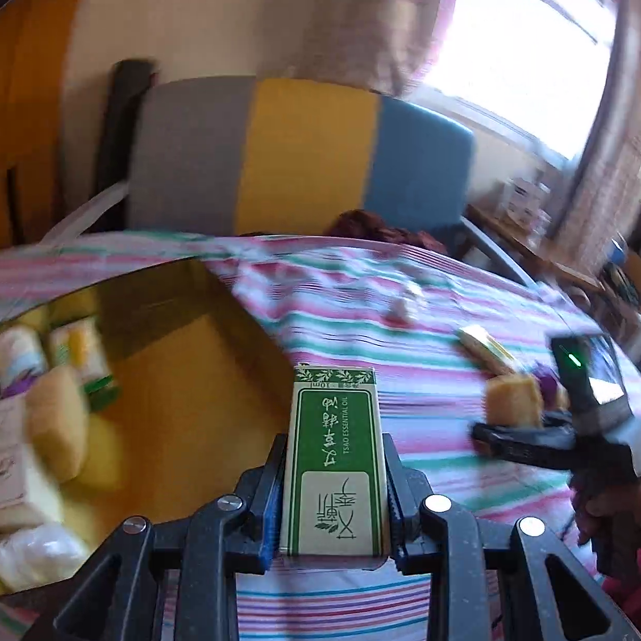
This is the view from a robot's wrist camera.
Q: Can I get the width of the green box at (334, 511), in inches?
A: 1.1in
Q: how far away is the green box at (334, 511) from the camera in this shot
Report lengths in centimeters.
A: 7.9cm
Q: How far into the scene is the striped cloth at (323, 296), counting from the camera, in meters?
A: 0.405m
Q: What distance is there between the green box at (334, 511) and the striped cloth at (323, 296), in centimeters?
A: 34.8cm
